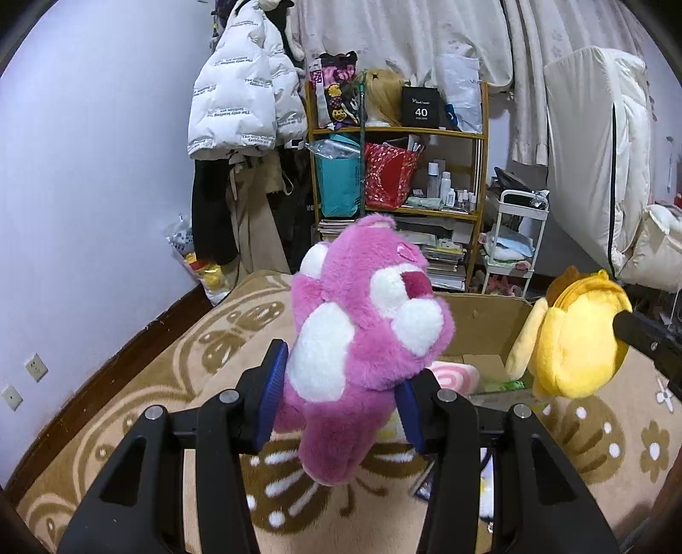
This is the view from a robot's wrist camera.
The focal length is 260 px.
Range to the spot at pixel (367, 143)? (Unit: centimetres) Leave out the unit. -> 90.9
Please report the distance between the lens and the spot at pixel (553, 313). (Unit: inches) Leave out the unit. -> 4.4
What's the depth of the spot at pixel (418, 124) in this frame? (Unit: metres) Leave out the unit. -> 0.824
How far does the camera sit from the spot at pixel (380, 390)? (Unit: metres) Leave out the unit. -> 0.090
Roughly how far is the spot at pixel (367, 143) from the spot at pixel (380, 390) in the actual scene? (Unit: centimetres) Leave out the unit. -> 99.5
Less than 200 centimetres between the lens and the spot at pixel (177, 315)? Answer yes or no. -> Yes.
